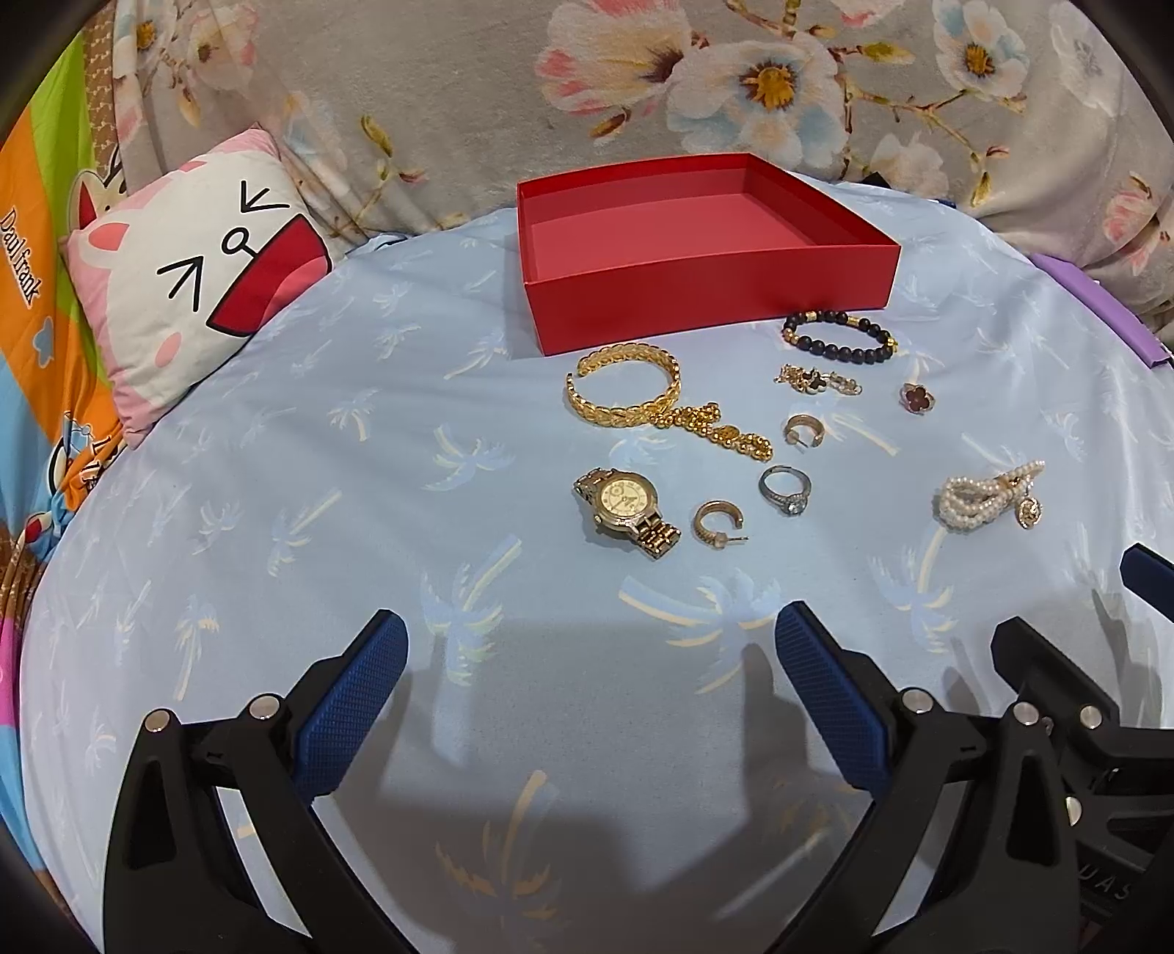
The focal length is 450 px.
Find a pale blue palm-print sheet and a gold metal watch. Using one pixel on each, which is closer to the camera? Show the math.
Pale blue palm-print sheet: at (593, 759), depth ≈ 10.8 cm
Gold metal watch: at (621, 498), depth ≈ 15.5 cm
Depths: 10.8 < 15.5
Closer: pale blue palm-print sheet
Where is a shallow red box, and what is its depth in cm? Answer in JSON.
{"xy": [650, 246], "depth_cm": 33.3}
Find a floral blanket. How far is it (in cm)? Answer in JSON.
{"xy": [409, 117], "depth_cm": 38.7}
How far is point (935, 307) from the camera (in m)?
0.248
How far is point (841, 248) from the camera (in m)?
0.213
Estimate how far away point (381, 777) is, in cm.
10.7
